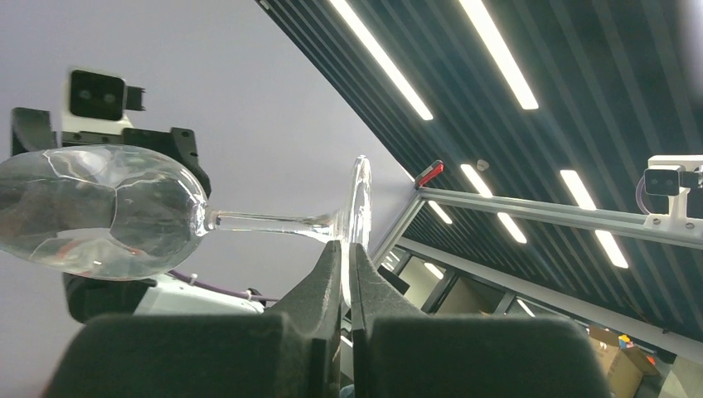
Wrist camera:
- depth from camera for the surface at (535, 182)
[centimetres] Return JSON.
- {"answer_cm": 287.5}
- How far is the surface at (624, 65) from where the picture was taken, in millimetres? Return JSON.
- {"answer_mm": 1670}
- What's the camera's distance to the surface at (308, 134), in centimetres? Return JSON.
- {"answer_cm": 91.8}
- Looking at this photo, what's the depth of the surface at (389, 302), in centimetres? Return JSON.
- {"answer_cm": 8.4}
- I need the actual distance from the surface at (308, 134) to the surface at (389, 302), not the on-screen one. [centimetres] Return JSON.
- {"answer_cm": 86.7}
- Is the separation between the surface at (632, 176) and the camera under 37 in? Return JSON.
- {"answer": false}
